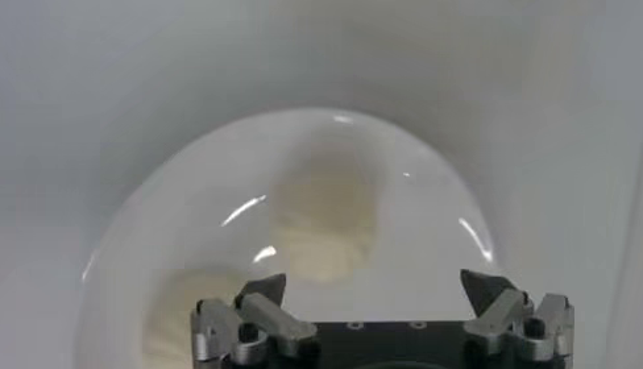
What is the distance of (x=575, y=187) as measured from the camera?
0.391m

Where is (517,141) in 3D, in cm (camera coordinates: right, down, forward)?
(17.4, -3.8, 37.1)

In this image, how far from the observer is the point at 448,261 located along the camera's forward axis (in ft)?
1.143

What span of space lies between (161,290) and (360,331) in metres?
0.192

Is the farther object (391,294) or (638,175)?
(638,175)

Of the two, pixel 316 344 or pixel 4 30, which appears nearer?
pixel 316 344

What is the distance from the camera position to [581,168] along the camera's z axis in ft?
1.283

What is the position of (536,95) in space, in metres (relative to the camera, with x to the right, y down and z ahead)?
(0.193, -0.079, 0.372)

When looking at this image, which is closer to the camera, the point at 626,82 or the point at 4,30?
the point at 4,30

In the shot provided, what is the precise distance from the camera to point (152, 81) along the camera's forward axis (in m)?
0.298

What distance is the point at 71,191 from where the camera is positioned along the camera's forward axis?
0.293m

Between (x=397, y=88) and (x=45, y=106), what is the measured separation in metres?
0.241

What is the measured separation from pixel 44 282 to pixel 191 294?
0.300 ft

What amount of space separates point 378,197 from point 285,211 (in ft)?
0.238

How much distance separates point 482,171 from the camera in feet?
1.199

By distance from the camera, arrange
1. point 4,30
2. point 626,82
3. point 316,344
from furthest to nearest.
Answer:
point 626,82 → point 4,30 → point 316,344

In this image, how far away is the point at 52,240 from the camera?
0.963 feet

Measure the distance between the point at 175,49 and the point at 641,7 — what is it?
423mm

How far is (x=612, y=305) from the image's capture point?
1.370 ft

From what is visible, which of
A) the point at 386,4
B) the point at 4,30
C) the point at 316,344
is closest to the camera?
the point at 316,344

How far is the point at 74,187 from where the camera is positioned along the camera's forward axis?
29.4cm

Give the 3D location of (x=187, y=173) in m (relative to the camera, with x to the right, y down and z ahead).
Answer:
(-0.087, -0.007, 0.291)

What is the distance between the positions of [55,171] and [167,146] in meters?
0.069
